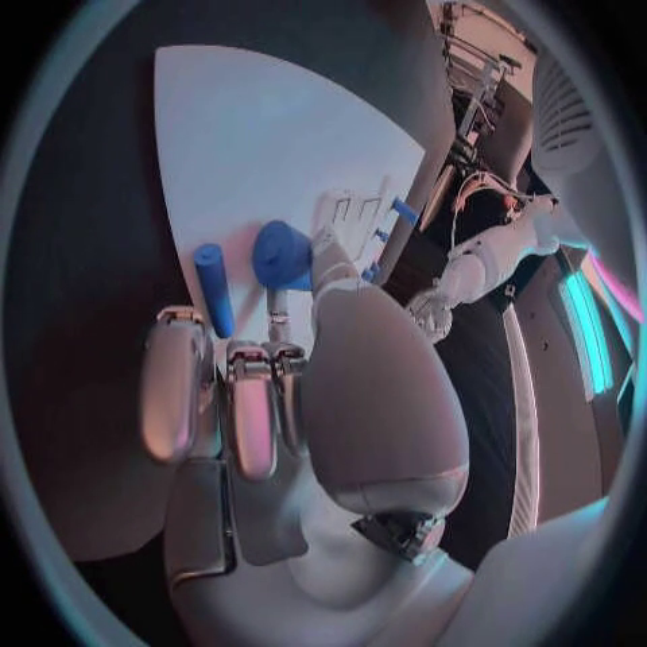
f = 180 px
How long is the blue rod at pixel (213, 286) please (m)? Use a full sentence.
The longest side of the blue rod at pixel (213, 286) is approximately 0.047 meters.
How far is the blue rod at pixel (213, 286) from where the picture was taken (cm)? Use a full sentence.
From the viewpoint of this photo, the blue rod at pixel (213, 286) is 8.0 centimeters away.
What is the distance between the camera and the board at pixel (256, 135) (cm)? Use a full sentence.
The distance from the camera to the board at pixel (256, 135) is 6.7 centimeters.
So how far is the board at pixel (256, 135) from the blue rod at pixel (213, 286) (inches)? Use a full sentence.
The Euclidean distance from the board at pixel (256, 135) to the blue rod at pixel (213, 286) measures 2.5 inches.
